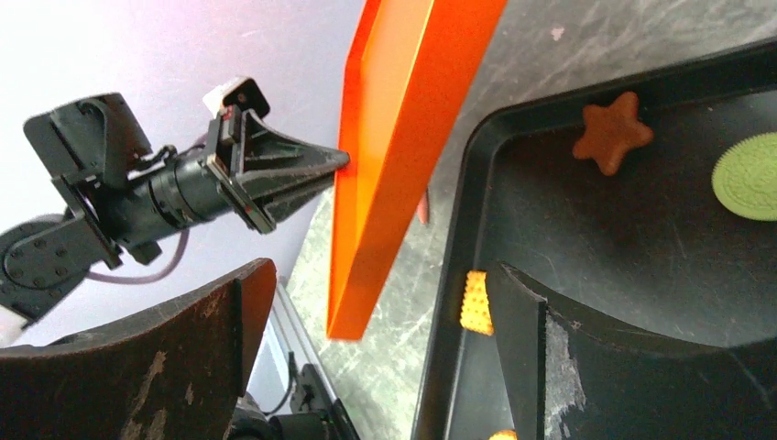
Fingertips to the brown star, what's the distance? [inches] Return JSON.
Answer:
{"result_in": 7.4}
How far am I from the green round cookie, measured at the fingertips? [inches] Return JSON.
Answer:
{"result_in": 7.7}
